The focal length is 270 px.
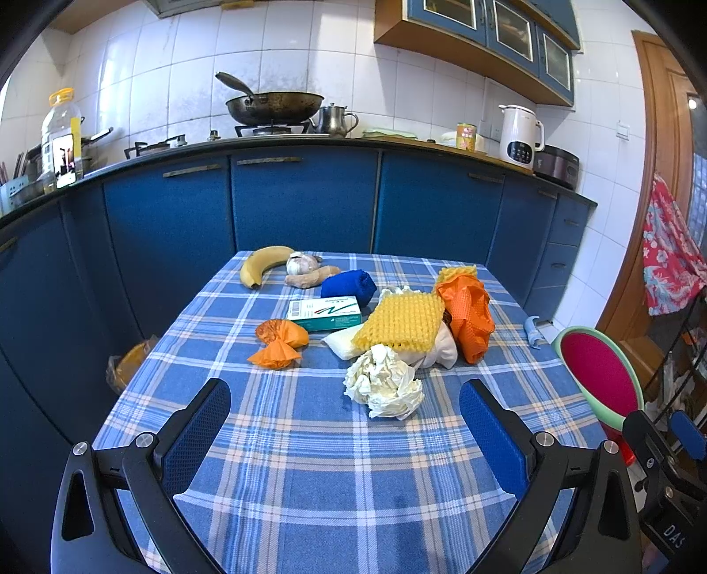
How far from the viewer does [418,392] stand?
21.5 centimetres

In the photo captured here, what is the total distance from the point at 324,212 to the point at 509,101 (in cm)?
138.7

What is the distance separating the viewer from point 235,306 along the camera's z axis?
378mm

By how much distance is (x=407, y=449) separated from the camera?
8.08 inches

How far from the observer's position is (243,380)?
26.1 cm

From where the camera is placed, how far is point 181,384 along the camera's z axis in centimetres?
24.1

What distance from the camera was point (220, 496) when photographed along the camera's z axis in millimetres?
152

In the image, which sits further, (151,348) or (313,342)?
(151,348)

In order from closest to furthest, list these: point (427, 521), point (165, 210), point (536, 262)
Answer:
point (427, 521) → point (165, 210) → point (536, 262)

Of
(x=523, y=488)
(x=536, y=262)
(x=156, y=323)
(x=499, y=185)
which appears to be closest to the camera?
(x=523, y=488)

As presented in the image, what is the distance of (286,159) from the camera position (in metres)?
0.578

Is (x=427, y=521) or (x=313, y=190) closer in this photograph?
(x=427, y=521)

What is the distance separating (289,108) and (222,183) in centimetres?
31.9

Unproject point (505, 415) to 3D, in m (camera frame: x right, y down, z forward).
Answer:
(0.056, 0.040, 0.078)

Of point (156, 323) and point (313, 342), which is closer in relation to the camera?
point (313, 342)

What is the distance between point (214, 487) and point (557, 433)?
1.081ft

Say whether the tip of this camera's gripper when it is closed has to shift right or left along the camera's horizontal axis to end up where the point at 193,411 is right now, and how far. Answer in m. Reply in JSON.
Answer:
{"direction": "left", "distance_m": 0.053}

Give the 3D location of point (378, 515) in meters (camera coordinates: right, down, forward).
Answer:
(0.023, 0.156, 0.153)

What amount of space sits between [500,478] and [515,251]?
1109mm

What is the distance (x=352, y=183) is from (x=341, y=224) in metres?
0.119

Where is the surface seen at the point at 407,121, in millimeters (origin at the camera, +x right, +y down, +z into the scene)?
(277, -833, 1041)

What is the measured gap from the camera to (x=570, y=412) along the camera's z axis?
0.721ft

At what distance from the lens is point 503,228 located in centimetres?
86.2

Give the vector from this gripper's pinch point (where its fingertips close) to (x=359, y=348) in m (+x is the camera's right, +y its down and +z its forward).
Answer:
(0.013, 0.013, 0.146)

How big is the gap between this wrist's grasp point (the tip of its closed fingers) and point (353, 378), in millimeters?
111

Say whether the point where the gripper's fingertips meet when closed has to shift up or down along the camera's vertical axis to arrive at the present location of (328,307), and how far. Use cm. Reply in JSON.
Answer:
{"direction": "up", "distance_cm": 2.7}

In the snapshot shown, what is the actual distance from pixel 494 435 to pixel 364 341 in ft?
0.652
